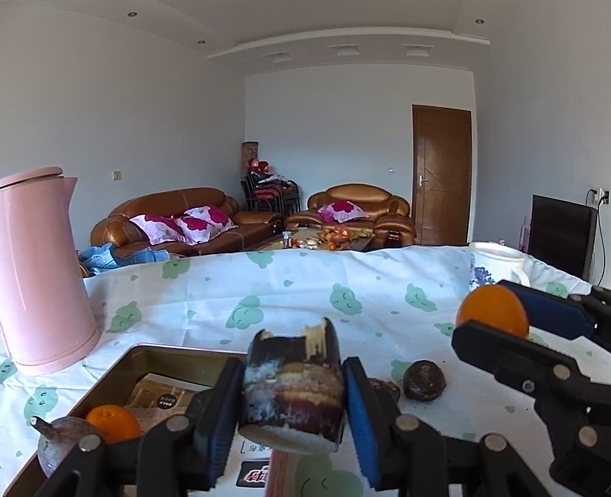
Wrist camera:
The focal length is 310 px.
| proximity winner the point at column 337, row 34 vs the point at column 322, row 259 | the point at column 322, row 259 |
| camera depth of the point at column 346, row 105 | 4137 mm |
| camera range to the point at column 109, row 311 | 367 mm |
